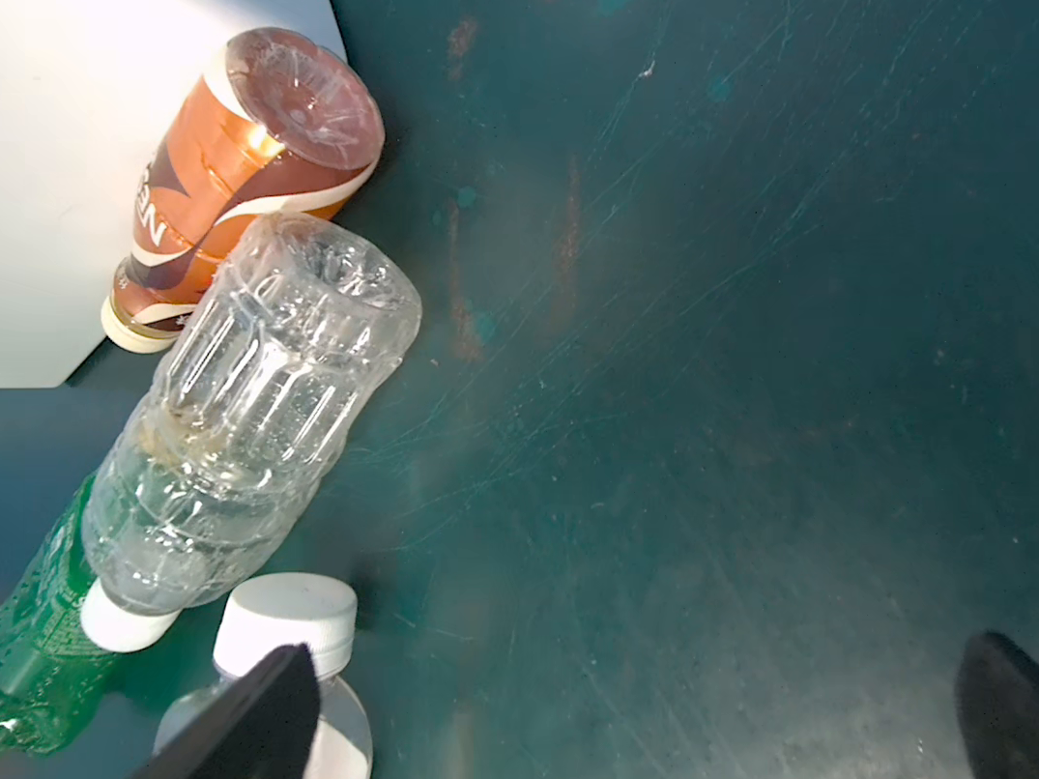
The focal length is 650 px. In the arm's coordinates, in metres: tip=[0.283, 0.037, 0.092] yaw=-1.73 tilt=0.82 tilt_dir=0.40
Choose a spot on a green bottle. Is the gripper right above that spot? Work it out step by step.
Green bottle: pixel (26, 665)
Where the gripper would land: (770, 578)
Gap right in the picture ≈ -0.283 m
Gap up in the picture ≈ -0.046 m
Picture right, in the arm's axes = (cos(yaw), sin(yaw)) = (cos(-1.73), sin(-1.73)) = (-0.159, -0.987)
Picture up, in the arm's axes = (-sin(yaw), cos(yaw)) = (0.987, -0.159)
Move = gap right × picture right + gap up × picture up = -0.283 × (-0.159, -0.987) + (-0.046) × (0.987, -0.159) = (0.000, 0.287) m
New position = tip + move = (0.283, 0.037) + (0.000, 0.287) = (0.283, 0.324) m
Distance to move = √(0.000² + 0.287²) = 0.287 m
Lined up (within 0.02 m)? 0.287 ≥ 0.02, so no
